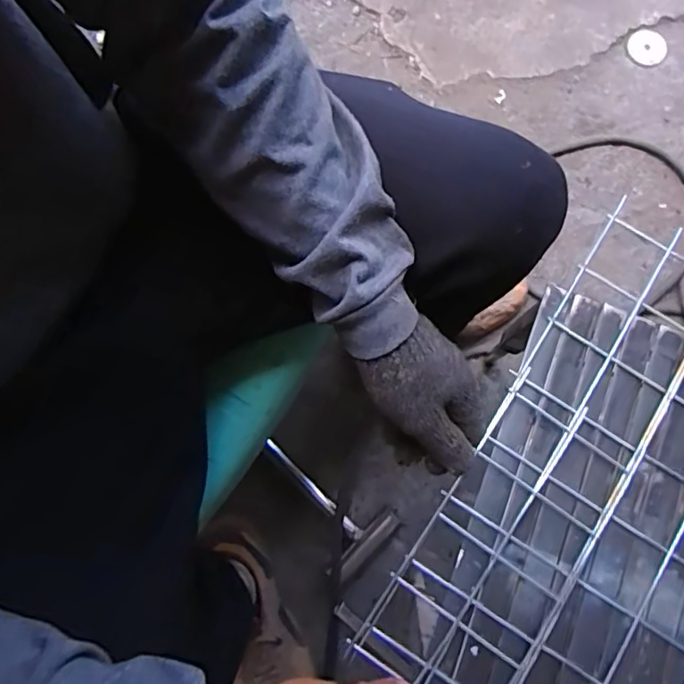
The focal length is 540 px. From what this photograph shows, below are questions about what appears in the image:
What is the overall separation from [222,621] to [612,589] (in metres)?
0.399

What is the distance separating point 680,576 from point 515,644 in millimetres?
141

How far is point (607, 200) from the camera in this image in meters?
0.838

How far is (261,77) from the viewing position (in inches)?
11.73

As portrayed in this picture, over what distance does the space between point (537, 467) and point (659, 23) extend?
909 millimetres

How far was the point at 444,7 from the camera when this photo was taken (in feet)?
3.019

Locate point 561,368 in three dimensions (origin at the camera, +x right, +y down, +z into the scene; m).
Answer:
(0.184, 0.022, 0.430)

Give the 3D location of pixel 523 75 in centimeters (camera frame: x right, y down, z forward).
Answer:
(31.3, -46.0, 87.5)

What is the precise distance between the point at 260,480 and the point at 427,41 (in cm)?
77.3

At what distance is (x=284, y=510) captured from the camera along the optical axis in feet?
2.631

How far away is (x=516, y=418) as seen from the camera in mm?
434

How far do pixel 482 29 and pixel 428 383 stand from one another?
817 millimetres

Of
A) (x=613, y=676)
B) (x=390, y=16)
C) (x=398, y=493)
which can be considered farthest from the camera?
(x=390, y=16)

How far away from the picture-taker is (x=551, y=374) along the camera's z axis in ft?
1.408

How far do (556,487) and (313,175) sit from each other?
299 millimetres

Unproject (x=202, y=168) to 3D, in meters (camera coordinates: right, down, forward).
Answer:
(-0.079, -0.103, 0.331)

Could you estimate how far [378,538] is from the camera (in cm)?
77.2

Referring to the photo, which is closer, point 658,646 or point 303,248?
point 303,248

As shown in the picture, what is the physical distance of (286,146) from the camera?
1.035 ft

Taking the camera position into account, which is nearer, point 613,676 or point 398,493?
point 613,676

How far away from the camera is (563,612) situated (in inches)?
16.04

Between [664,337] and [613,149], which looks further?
[613,149]

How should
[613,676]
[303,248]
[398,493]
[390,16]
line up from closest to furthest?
[303,248]
[613,676]
[398,493]
[390,16]
